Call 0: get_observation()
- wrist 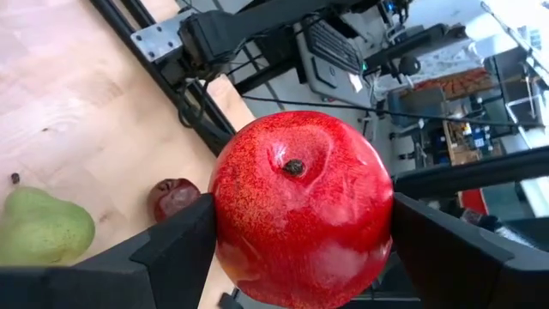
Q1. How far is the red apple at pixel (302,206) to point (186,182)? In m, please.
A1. 0.36 m

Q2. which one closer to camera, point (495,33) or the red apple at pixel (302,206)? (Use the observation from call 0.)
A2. the red apple at pixel (302,206)

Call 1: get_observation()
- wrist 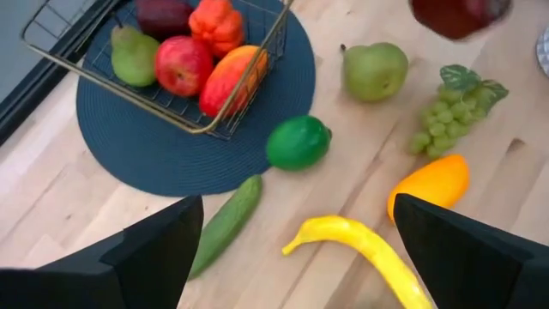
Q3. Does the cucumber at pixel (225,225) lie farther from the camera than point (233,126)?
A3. nope

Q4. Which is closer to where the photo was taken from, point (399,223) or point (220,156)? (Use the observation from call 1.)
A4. point (399,223)

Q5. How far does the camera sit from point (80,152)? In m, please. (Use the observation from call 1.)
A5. 0.42 m

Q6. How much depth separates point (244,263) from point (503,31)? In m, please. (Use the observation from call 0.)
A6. 4.09 m

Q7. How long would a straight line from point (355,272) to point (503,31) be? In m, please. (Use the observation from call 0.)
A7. 5.69 m

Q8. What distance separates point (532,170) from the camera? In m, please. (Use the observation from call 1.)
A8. 0.36 m

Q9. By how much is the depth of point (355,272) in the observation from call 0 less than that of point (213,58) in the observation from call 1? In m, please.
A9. 0.32 m

